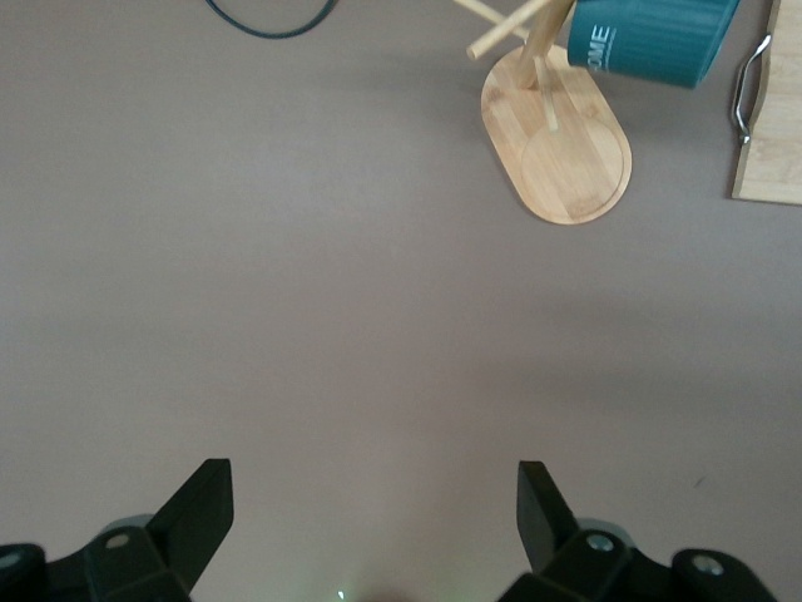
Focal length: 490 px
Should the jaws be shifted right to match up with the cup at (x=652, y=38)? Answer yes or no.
Yes.
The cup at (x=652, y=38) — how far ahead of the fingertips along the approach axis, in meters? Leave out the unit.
0.197
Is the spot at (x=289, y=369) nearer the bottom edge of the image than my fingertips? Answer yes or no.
No.
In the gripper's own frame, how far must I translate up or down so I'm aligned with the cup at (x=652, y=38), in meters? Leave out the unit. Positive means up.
0.235
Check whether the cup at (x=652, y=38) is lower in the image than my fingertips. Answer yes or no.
No.
